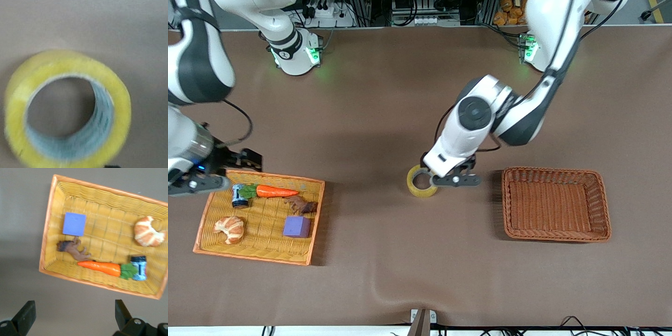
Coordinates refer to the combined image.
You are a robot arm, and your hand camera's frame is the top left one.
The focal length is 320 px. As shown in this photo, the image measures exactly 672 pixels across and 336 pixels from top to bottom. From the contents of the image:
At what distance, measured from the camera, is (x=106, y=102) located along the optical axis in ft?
0.990

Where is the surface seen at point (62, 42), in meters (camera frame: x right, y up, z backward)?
(-0.021, 0.041, -0.313)

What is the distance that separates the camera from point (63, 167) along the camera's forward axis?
28.9 centimetres

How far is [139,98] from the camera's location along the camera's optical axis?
0.350 metres

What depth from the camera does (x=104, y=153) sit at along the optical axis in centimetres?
29.6

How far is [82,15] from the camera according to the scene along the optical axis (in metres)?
0.312

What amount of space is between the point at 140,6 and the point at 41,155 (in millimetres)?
172

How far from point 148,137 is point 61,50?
0.137m

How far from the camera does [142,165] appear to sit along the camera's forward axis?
1.211 feet

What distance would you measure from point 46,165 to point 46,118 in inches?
2.18

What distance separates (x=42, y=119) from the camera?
325 millimetres

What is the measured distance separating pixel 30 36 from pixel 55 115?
0.278 feet

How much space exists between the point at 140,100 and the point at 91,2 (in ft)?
0.373

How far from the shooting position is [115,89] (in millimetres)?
282

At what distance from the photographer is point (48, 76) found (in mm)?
265

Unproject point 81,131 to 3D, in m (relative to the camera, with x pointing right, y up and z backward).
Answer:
(-0.004, -0.048, -0.335)

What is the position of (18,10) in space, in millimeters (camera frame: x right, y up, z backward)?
(-61, 69, -293)
